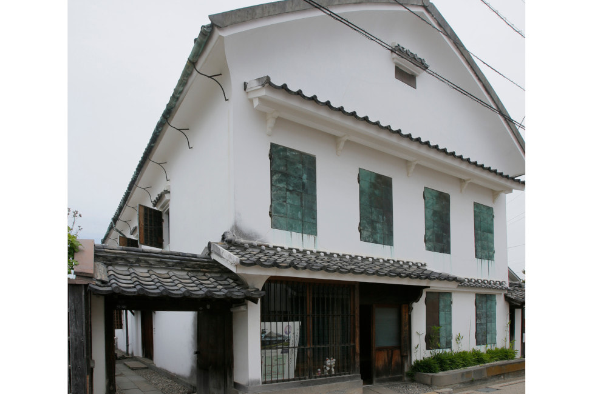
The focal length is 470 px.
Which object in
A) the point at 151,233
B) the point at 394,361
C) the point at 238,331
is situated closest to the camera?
the point at 238,331

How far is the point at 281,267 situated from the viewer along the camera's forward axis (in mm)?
7750

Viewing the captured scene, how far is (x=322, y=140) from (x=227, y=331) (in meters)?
4.60

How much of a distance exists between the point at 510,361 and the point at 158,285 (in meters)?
11.2

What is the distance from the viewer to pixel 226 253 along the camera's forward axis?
786cm

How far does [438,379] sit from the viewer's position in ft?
36.7

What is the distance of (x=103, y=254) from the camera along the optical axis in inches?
295

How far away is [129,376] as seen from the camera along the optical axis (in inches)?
535

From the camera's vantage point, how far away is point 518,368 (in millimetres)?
13836

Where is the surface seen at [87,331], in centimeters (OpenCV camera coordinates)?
(-287, 185, 642)

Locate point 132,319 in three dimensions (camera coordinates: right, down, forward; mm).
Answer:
(-6606, 4973, 18922)

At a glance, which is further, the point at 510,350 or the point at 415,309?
the point at 510,350

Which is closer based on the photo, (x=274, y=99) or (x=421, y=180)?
(x=274, y=99)

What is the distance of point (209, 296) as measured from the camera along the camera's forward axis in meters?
7.34

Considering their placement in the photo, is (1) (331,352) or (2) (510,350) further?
(2) (510,350)

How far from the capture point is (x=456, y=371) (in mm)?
11836

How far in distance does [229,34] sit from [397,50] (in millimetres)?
5853

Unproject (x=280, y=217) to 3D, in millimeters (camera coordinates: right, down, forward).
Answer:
(-311, 416, 9578)

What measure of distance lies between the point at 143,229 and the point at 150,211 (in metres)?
0.67

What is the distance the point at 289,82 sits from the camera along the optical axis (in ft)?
34.5

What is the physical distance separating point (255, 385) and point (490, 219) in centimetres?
1034

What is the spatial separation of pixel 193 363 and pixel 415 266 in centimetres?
574

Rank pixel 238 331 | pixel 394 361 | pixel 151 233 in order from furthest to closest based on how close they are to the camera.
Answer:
1. pixel 151 233
2. pixel 394 361
3. pixel 238 331
